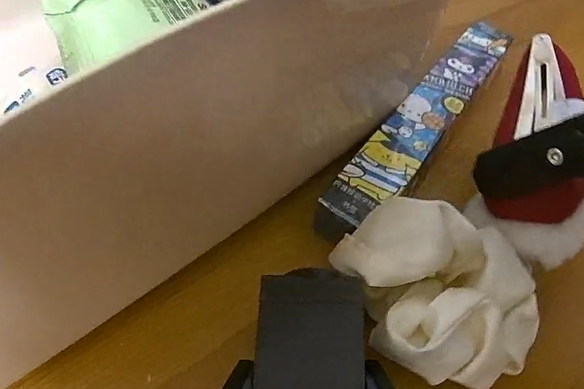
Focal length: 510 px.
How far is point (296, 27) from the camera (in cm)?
11.5
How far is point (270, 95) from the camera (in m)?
0.134
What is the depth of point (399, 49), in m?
0.165
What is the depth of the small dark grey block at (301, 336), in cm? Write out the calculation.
Real span ≈ 2.8 cm
Opposite edges: (256, 335), (363, 338)
Apparent span = √((363 - 256)² + (338 - 335)²) = 107 px
Depth = focal length × real span / apparent span = 510 × 2.8 / 107 = 13.3 cm
